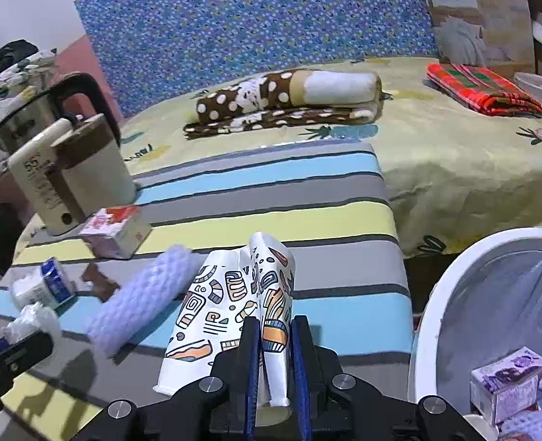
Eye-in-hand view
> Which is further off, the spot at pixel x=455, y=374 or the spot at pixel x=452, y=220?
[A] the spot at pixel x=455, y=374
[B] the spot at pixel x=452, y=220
B
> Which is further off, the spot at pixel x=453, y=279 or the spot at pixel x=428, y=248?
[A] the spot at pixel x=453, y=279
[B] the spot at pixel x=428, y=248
B
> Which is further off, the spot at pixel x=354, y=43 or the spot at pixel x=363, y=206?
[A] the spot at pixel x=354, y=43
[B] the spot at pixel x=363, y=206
A
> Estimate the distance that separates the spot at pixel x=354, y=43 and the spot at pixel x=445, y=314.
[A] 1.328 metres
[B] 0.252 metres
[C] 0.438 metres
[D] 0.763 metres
A
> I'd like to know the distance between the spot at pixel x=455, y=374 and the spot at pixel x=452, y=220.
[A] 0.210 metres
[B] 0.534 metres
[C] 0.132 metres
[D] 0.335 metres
D
